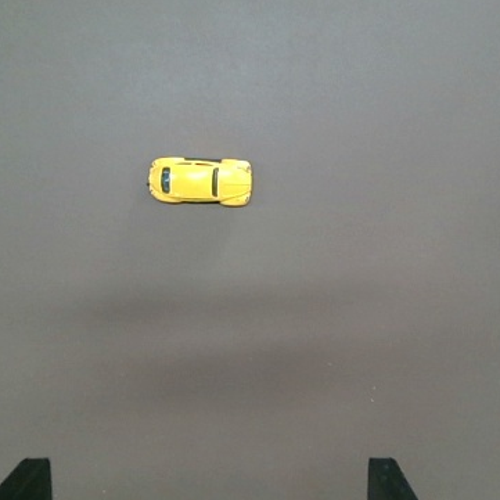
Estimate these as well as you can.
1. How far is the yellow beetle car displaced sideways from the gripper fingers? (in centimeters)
left: 5.7
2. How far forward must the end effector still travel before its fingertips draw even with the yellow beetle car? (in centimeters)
38.1
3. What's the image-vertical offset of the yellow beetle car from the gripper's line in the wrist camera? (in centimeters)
up: 11.4
